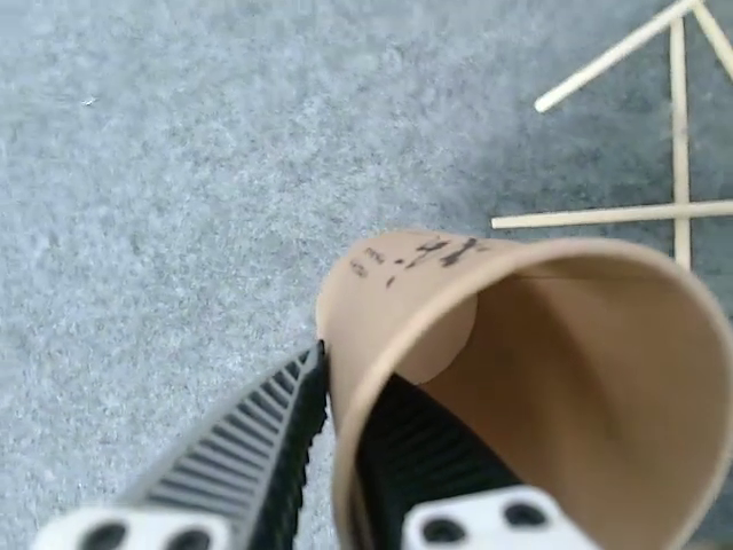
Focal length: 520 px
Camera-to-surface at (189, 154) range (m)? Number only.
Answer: 0.320
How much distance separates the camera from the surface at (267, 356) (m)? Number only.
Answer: 0.303
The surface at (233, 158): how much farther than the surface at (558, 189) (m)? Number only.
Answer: 0.058
